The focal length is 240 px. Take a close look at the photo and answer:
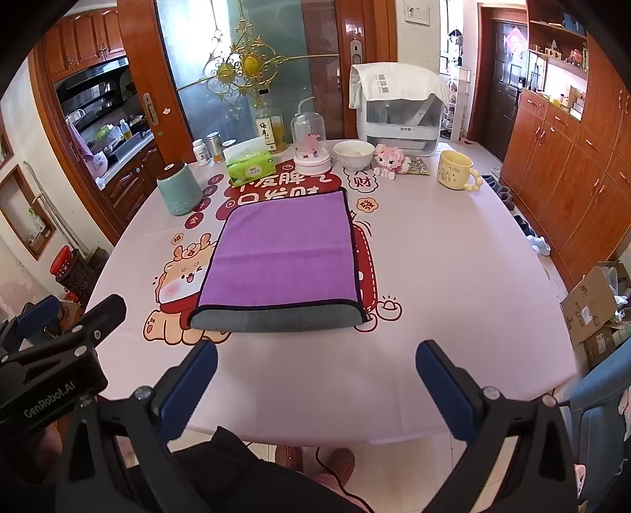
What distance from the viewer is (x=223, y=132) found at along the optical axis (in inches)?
30.25

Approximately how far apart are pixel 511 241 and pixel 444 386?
0.552 m

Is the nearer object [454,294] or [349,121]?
[454,294]

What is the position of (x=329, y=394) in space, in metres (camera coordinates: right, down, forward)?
(0.018, 0.170, 0.302)

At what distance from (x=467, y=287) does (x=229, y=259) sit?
462 mm

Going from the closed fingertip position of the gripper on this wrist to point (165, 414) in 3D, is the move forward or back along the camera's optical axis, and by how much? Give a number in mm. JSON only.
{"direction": "back", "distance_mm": 70}

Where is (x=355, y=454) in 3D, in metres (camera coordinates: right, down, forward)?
(0.159, 0.758, 0.777)

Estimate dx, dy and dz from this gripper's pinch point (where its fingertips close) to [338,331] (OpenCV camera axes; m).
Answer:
(0.032, 0.055, 0.229)

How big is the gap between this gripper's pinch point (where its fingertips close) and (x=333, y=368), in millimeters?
221

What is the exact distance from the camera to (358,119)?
0.648m

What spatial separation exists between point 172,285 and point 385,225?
46.9 cm

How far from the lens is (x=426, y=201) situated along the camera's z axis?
530 mm

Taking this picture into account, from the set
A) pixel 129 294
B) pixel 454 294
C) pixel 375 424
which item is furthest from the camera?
pixel 129 294

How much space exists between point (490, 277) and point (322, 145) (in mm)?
529

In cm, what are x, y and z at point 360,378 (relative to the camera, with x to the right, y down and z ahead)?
(6.2, 15.0, 31.1)

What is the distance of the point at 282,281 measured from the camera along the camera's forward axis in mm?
420

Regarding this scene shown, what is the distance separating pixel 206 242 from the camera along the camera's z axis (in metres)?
0.510

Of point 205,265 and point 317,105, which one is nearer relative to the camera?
point 205,265

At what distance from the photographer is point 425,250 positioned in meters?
0.438

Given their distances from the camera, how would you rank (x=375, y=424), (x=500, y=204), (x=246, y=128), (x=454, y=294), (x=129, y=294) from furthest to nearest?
(x=246, y=128)
(x=500, y=204)
(x=129, y=294)
(x=454, y=294)
(x=375, y=424)

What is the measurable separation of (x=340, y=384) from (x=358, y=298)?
0.466 ft

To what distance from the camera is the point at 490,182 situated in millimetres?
1779

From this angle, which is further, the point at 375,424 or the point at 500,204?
the point at 500,204

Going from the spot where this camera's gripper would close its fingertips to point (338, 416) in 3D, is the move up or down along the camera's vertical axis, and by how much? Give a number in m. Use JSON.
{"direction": "down", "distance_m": 0.158}

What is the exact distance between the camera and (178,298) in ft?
1.385

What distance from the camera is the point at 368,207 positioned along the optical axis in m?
0.527

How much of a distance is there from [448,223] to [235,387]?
52.8 centimetres
